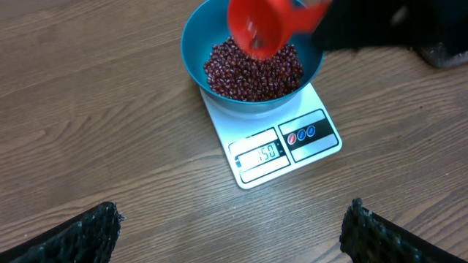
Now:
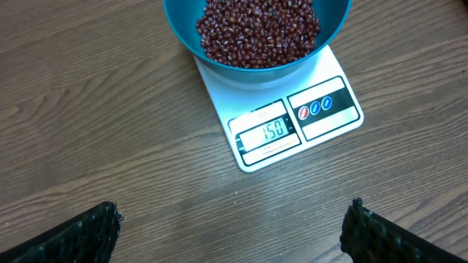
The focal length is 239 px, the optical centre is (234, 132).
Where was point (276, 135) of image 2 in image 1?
[269, 157]
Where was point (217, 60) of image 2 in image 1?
[221, 94]
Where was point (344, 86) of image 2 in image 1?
[324, 117]
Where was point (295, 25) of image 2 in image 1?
[283, 69]
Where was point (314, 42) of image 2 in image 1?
[298, 82]
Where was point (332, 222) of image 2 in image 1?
[318, 234]
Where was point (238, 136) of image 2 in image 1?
[237, 158]
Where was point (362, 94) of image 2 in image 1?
[340, 124]
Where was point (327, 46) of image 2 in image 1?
[309, 85]
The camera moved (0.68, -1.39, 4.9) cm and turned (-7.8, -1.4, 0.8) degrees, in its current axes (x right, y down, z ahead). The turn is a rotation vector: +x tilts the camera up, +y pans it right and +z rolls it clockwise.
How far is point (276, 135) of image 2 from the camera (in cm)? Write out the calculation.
Match in image 1: (269, 157)
Lens distortion: small
With the camera's turn undone = (269, 157) rotated by (7.8, 1.4, -0.8) degrees = (275, 124)
Disparity in y = 124 - 135 = -11 px
Pixels from centre = 124 - 132 = -8 px
Depth = (focal length * move down - pixels from centre * move ahead) / disparity = (239 * (-1.39) - (-8) * 4.9) / (-11) = (-332.21 - (-39.2)) / (-11) = -293.01 / (-11) = 26.6 cm
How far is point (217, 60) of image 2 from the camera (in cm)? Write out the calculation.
Match in image 1: (221, 94)
Lens distortion: small
With the camera's turn undone = (221, 94) rotated by (7.8, 1.4, -0.8) degrees = (226, 60)
Disparity in x = 226 - 217 = 9 px, too small to triangulate
Depth ≈ 25.1 cm
